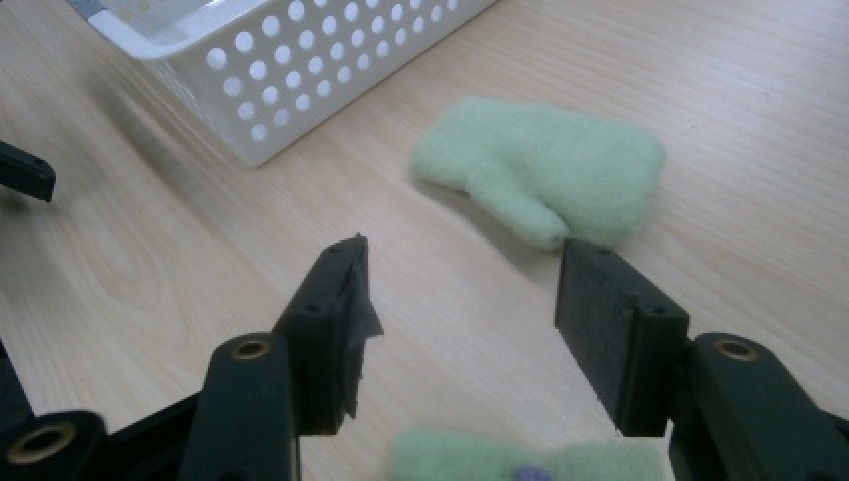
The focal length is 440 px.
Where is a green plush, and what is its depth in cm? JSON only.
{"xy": [555, 167], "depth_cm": 20.6}
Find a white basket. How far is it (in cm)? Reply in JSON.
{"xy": [267, 63], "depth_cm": 21.1}
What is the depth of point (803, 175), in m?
0.206
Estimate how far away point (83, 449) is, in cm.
5.1
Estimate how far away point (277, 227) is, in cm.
22.9
